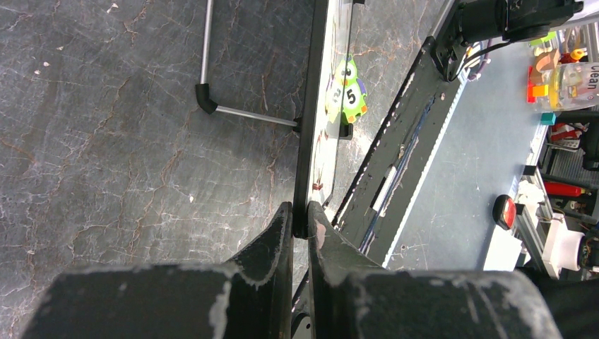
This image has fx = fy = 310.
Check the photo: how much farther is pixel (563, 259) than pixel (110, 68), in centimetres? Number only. 63.7
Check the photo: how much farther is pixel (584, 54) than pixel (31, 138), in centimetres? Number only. 57.0
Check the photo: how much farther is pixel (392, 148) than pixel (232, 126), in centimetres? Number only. 14.9
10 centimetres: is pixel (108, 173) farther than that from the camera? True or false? true
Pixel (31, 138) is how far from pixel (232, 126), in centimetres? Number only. 13.9
